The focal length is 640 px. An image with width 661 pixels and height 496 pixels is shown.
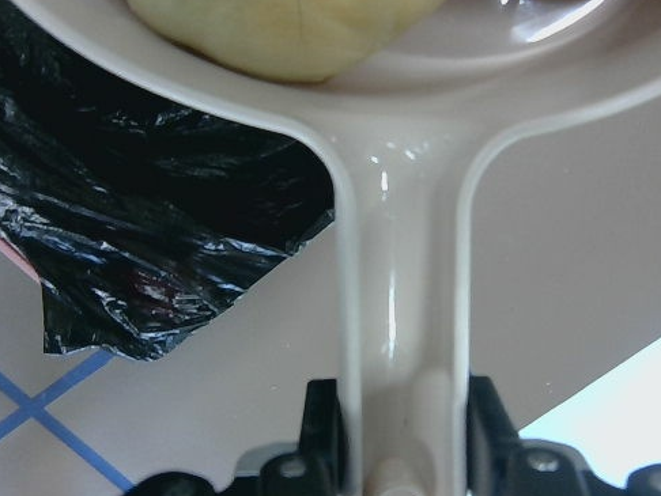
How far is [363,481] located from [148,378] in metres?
0.305

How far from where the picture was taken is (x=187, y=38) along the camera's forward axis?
0.167 meters

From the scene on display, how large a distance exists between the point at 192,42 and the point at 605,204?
334mm

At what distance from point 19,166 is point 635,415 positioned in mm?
452

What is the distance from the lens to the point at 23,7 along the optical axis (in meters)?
0.137

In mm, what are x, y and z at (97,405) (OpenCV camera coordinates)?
(-154, 104, 423)

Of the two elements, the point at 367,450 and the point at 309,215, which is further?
the point at 309,215

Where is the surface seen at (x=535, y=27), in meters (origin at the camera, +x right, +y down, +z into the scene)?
(0.062, -0.067, 0.193)

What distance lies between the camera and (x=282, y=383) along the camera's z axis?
43.4 cm

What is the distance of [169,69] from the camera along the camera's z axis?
0.150m

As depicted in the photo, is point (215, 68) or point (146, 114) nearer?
point (215, 68)

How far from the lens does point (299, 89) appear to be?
6.66 inches

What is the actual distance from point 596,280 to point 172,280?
295 millimetres

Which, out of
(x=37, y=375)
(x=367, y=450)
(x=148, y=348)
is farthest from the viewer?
(x=37, y=375)

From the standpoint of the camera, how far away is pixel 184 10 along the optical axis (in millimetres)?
163

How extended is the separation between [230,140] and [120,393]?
0.207m

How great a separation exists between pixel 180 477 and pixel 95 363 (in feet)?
1.083

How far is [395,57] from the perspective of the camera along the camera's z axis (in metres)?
0.191

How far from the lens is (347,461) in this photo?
141 mm

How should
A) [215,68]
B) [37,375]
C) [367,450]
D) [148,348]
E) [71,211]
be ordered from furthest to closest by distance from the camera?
[37,375]
[148,348]
[71,211]
[215,68]
[367,450]

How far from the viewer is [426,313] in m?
0.146

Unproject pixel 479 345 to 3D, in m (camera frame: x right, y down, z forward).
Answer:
(0.105, 0.069, 0.443)
